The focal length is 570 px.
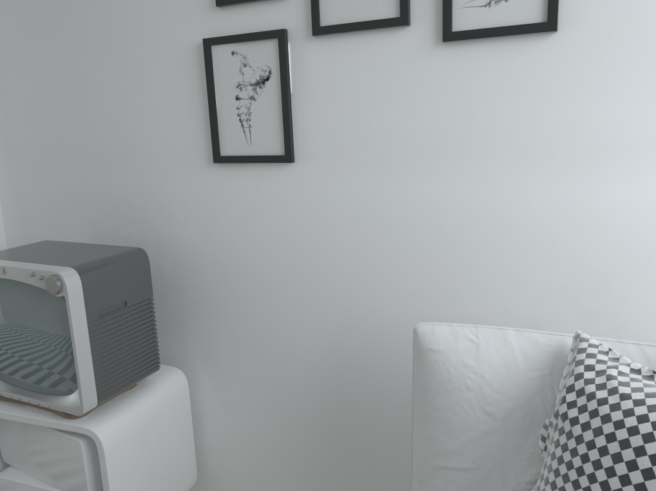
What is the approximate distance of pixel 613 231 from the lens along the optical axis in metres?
1.12

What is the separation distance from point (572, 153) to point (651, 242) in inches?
8.8

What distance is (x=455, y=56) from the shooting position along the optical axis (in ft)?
3.86

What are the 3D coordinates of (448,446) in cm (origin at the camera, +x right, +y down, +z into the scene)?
(22, 36, 102)

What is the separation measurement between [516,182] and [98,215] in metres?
1.21

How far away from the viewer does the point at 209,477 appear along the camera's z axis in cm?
175

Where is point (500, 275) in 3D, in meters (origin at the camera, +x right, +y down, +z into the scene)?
(0.37, 0.07, 1.23)

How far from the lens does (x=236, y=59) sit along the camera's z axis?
4.55 feet

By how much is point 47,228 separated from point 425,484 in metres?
1.41

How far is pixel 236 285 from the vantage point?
1.54 m

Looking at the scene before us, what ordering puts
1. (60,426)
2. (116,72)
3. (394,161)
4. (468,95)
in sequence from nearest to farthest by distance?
1. (468,95)
2. (394,161)
3. (60,426)
4. (116,72)

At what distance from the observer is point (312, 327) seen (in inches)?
57.7

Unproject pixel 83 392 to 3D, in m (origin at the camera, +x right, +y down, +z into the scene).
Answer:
(-0.56, 0.34, 1.31)

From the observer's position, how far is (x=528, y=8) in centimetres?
109

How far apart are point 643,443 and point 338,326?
0.81m

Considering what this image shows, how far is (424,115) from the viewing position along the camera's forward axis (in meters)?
1.23

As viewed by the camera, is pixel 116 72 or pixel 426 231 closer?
pixel 426 231

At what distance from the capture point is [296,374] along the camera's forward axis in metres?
1.52

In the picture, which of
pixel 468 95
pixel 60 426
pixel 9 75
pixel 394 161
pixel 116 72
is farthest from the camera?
pixel 9 75

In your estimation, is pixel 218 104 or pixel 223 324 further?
pixel 223 324

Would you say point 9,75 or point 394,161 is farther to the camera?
point 9,75

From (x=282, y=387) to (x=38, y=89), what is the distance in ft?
3.76

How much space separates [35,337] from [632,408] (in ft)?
4.10
